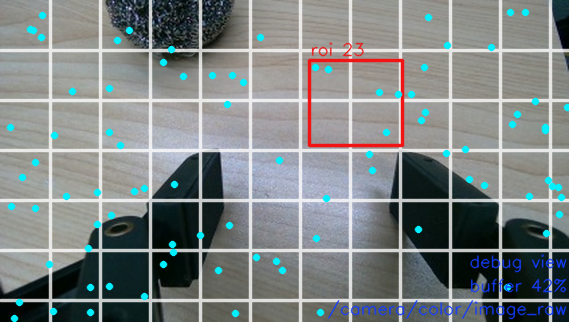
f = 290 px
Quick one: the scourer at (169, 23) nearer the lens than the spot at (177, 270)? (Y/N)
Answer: N
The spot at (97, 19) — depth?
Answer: 15.7 cm
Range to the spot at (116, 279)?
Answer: 5.0 cm
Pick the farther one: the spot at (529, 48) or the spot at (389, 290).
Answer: The spot at (529, 48)
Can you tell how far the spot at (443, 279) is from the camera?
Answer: 6.9 cm
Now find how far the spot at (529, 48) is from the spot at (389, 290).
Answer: 14.8 cm
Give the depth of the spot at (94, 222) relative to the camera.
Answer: 10.6 cm
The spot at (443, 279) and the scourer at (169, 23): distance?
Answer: 13.2 cm
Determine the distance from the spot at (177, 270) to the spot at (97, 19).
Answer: 15.6 cm
